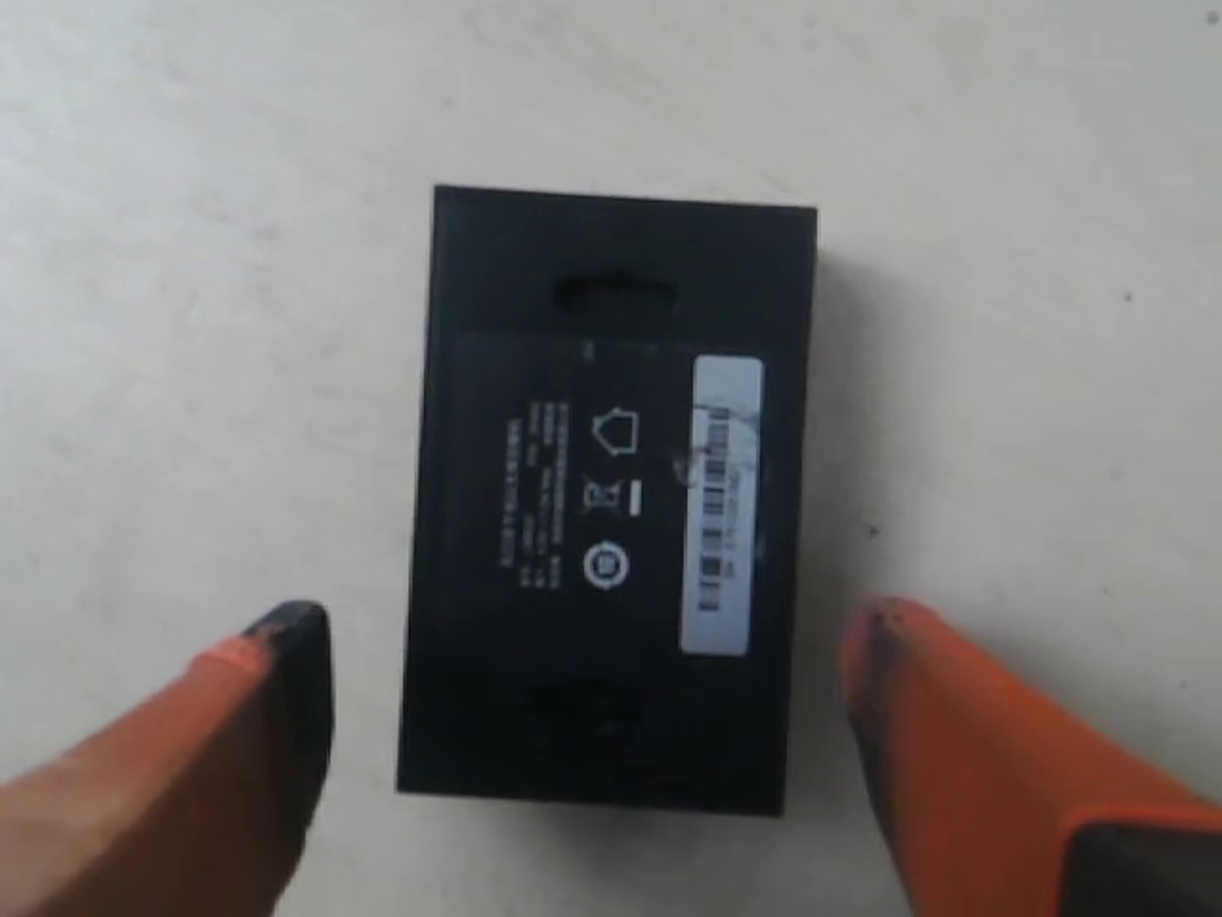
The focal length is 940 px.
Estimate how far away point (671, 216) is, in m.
0.125
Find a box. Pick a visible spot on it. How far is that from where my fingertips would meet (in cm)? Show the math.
Where the fingertips would meet: at (603, 668), depth ≈ 12.0 cm
Box: at (608, 488), depth ≈ 12.5 cm
Forward = object depth - fingertip depth = 12.5 - 12.0 = 0.5 cm
Right of the fingertips ≈ 0.1 cm
Down from the fingertips ≈ -2.3 cm
Total distance = sqrt(forward^2 + right^2 + down^2) = sqrt(0.5^2 + 0.1^2 + (-2.3)^2) = 2.4 cm
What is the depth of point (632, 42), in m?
0.148
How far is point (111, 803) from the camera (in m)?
0.070
